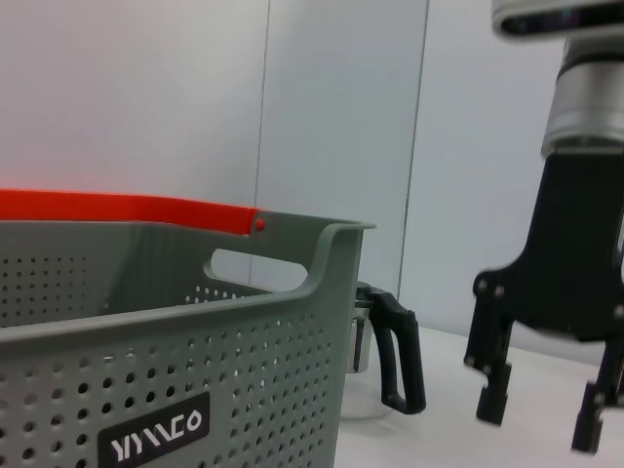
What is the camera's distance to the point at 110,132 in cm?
51.7

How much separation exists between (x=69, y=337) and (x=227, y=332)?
0.269ft

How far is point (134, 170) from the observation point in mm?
540

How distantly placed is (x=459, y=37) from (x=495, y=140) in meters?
0.171

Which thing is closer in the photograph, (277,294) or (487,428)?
(277,294)

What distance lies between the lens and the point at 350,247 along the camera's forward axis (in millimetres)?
362

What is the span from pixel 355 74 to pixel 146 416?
0.638 meters

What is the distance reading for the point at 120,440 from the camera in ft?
0.804

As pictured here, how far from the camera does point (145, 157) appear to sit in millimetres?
549

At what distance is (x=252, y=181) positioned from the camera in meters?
0.666

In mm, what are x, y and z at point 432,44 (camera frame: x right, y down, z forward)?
(199, -306, 942)

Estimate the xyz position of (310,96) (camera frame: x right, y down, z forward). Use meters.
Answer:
(0.006, -0.175, 0.730)

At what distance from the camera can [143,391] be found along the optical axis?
25.1 cm

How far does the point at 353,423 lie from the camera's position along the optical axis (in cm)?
55.4

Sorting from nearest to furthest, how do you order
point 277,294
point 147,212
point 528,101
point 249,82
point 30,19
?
point 277,294 < point 30,19 < point 147,212 < point 249,82 < point 528,101

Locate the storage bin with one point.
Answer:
[176,332]

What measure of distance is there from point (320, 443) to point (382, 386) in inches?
7.39

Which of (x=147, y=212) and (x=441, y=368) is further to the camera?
(x=441, y=368)
